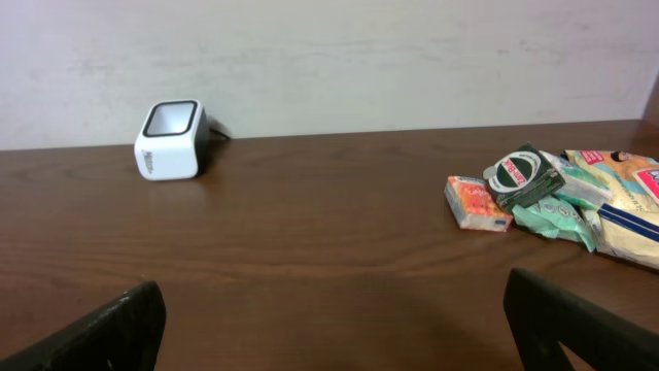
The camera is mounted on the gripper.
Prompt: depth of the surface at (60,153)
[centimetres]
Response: 61.1 centimetres or so.

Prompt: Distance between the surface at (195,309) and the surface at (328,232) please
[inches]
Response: Around 6.1 inches, point to point.

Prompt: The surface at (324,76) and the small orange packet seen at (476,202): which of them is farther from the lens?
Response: The surface at (324,76) sits farther back.

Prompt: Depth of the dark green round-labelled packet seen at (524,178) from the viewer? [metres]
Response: The depth is 0.344 metres.

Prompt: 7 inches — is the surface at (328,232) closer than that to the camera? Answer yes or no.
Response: no

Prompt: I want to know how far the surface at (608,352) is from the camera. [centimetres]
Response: About 6.1 centimetres.

